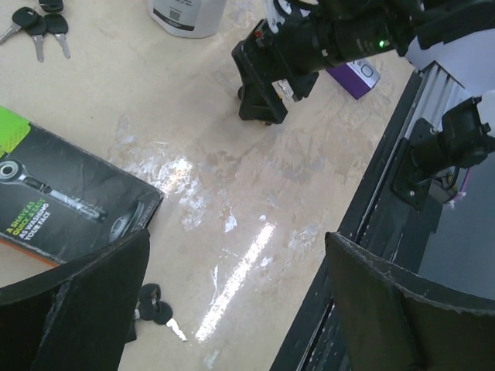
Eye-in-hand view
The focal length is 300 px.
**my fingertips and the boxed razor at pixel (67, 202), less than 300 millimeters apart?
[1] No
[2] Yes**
[2] Yes

